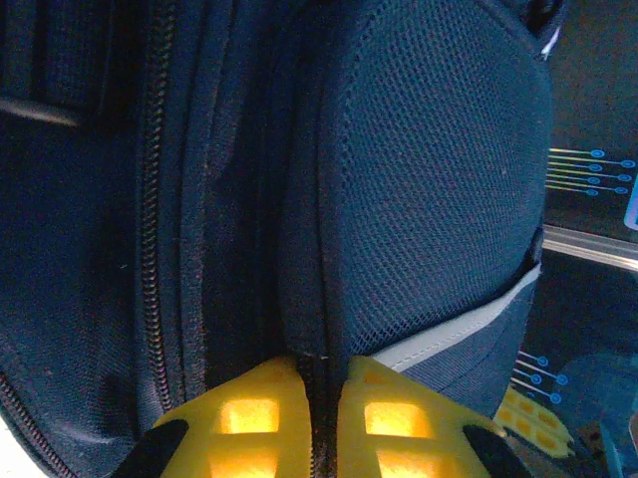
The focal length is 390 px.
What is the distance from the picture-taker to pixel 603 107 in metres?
0.50

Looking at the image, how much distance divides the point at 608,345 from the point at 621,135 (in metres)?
0.41

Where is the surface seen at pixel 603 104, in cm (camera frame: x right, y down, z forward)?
(36.6, -17.3, 49.4)

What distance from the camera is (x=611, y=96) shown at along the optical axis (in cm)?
47.8

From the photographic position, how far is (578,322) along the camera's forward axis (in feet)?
2.46

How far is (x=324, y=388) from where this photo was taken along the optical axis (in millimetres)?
78

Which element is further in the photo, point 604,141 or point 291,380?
point 604,141

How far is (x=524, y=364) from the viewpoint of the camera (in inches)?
30.07

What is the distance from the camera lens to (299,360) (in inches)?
3.25

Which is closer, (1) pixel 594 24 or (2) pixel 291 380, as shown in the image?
(2) pixel 291 380

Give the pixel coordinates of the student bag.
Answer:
(438, 170)

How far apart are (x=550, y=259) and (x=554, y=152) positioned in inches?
11.55

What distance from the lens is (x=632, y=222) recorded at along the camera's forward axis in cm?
68.0

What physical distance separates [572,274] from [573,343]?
139 millimetres

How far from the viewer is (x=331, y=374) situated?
3.11 inches

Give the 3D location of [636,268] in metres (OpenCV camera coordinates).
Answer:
(0.603, 0.057, 0.728)

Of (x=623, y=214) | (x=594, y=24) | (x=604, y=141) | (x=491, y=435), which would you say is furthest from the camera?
(x=623, y=214)

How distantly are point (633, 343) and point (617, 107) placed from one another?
0.46m
